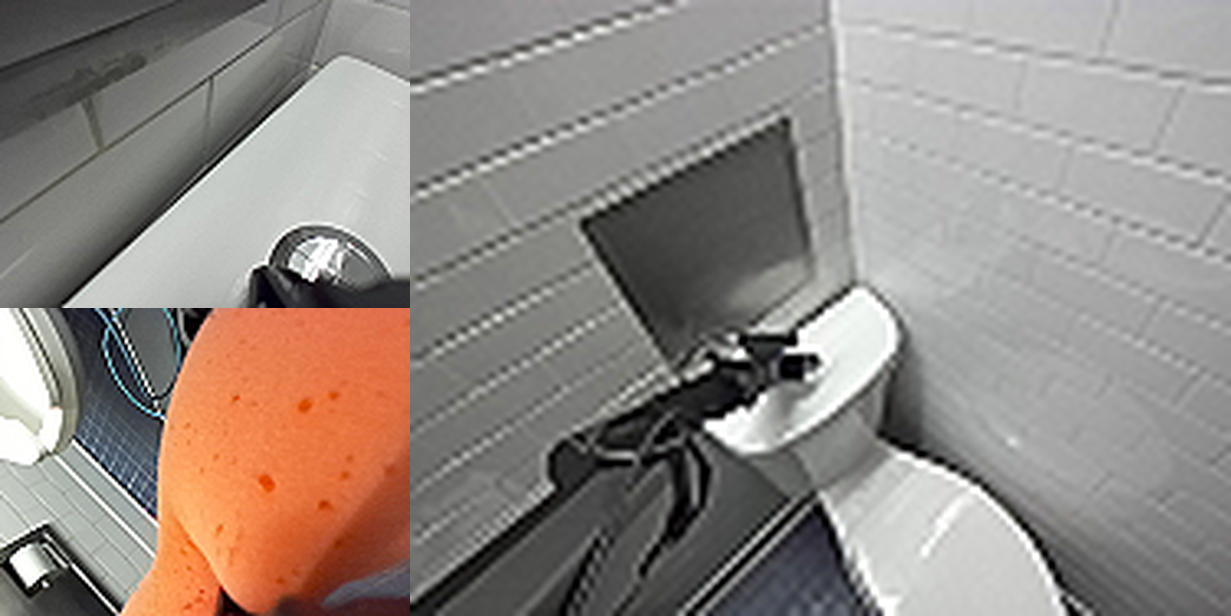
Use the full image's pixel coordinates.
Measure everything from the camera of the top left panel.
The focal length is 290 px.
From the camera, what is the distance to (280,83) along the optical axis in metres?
0.301

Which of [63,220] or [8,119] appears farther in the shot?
[63,220]

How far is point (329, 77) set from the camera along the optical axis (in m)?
0.282

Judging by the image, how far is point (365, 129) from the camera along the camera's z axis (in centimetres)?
22.9

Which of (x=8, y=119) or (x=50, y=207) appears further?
(x=50, y=207)

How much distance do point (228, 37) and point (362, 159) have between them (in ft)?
0.417

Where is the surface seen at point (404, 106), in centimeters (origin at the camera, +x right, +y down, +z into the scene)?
(17.7, -4.2, 25.2)

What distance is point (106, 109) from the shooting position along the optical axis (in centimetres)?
12.1

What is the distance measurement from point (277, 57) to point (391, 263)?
0.600 feet

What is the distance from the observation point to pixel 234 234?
6.42 inches

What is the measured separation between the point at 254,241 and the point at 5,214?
0.377ft

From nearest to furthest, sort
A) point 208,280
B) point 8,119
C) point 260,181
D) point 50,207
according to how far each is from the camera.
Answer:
point 8,119, point 50,207, point 208,280, point 260,181

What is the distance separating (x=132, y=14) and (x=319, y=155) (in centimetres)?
15.7

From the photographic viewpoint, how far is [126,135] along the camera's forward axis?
0.139 meters

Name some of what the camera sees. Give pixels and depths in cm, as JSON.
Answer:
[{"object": "round chrome flush button", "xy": [326, 257], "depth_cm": 15.0}]

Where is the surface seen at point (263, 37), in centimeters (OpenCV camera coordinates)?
(4.4, -8.6, 21.7)

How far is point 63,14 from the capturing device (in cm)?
8.8

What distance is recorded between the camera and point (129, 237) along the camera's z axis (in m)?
0.185
